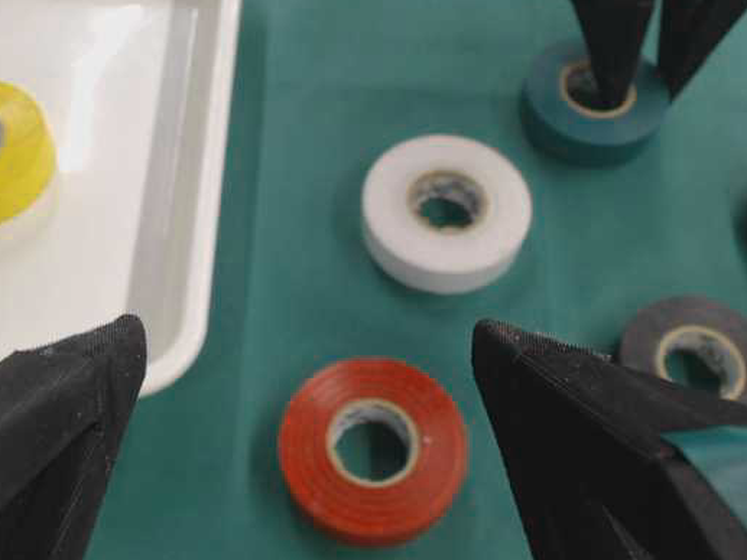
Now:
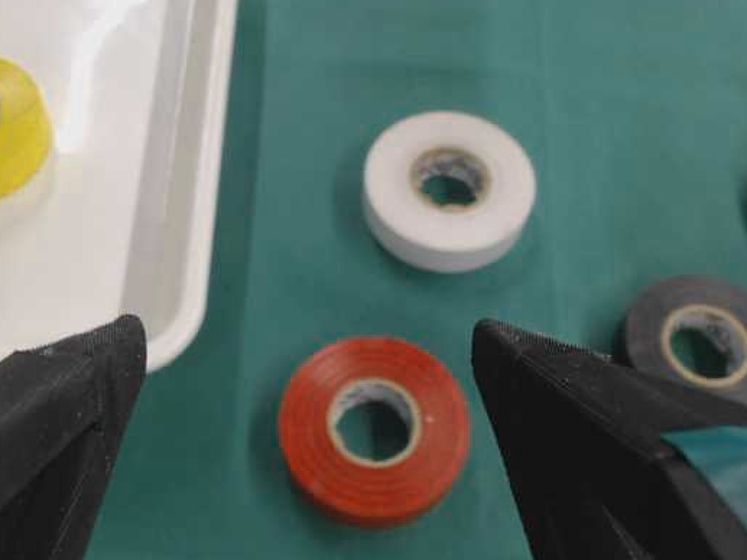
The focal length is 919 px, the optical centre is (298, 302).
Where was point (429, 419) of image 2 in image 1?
[427, 440]
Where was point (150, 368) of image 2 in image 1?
[151, 387]
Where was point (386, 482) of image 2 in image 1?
[385, 502]
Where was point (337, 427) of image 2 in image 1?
[336, 448]
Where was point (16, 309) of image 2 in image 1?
[19, 331]
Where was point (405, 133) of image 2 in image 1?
[404, 156]
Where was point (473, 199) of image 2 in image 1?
[470, 222]
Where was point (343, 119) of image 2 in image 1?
[342, 142]
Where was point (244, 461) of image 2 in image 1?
[245, 481]
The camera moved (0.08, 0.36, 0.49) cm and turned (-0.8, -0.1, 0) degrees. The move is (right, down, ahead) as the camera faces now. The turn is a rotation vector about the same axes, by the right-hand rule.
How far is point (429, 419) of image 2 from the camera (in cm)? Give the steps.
Same point in image 1: (427, 440)
Lens distortion: small
Without the rotation = (427, 440) rotated by (0.8, 0.1, 0) degrees = (428, 427)
Shift in y = 427 - 419 = 8 px, too small to triangulate
Estimated depth ≈ 35.7 cm
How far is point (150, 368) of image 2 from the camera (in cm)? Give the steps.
Same point in image 1: (151, 387)
Lens distortion: small
Without the rotation = (151, 387) rotated by (0.8, 0.1, 0) degrees = (153, 374)
Shift in y = 374 - 368 = 6 px, too small to triangulate
Estimated depth ≈ 34.0 cm
